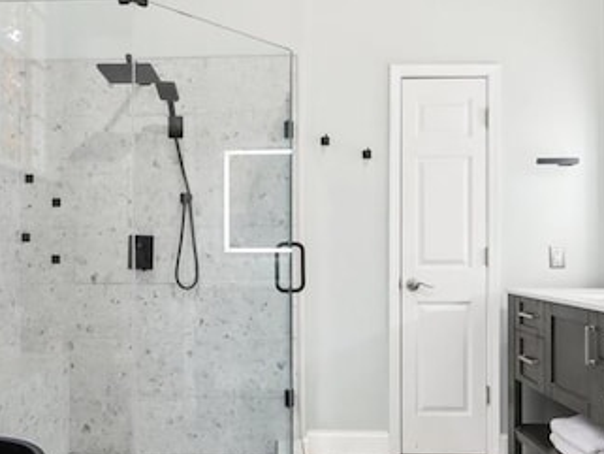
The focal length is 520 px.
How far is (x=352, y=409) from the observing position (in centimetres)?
294

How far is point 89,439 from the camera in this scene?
2245mm

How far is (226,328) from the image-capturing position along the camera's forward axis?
2617 mm

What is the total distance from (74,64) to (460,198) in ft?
6.94

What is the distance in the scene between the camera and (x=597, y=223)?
121 inches

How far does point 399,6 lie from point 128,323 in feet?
7.43

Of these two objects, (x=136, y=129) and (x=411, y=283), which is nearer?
(x=136, y=129)

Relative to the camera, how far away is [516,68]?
307 cm

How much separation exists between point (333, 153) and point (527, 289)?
4.24ft

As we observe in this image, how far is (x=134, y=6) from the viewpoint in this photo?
6.90 feet

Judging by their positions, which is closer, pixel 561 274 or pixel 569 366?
pixel 569 366

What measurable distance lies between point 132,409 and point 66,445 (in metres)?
0.39

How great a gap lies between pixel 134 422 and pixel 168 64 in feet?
5.62

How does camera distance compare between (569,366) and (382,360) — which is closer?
(569,366)

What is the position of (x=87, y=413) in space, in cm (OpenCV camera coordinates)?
(-99, 85, 225)

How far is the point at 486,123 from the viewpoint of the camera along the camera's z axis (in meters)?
3.02

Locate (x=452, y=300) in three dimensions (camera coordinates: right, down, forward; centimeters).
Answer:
(82, 42, 299)

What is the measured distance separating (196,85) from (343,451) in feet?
7.04

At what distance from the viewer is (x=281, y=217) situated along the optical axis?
2714 millimetres

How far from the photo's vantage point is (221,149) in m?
2.66

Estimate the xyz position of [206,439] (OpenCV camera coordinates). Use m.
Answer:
(-0.48, 1.05, 2.48)
